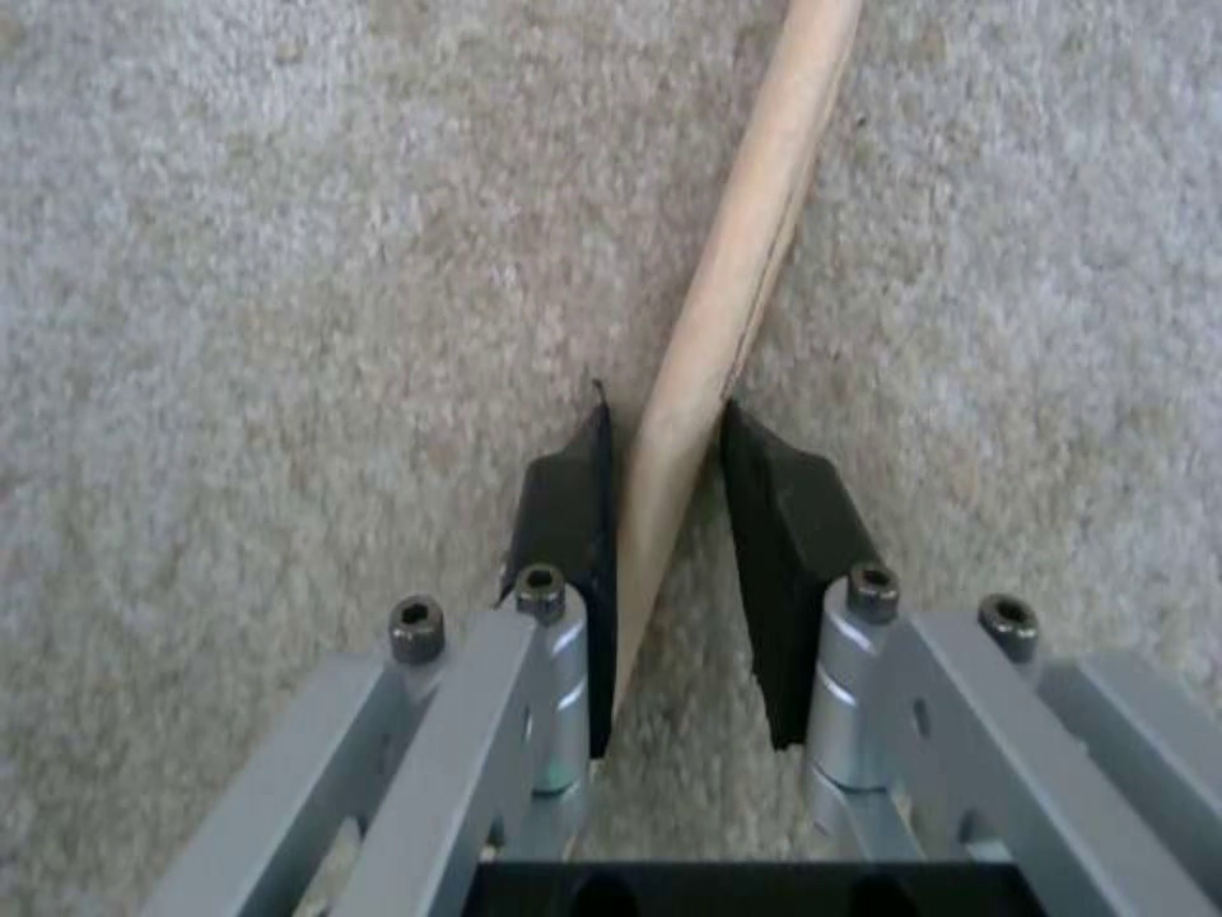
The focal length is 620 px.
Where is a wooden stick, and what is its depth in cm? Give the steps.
Location: (770, 180)
Edges: (674, 332), (744, 357)
Apparent size = √((744 − 674)² + (357 − 332)²) = 74 px
Actual size ≈ 1.5 cm
Distance = focal length × actual size ÷ apparent size = 620 × 1.5 ÷ 74 = 12.6 cm
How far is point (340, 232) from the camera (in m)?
0.132
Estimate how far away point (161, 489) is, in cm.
12.5
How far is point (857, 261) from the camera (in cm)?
12.7
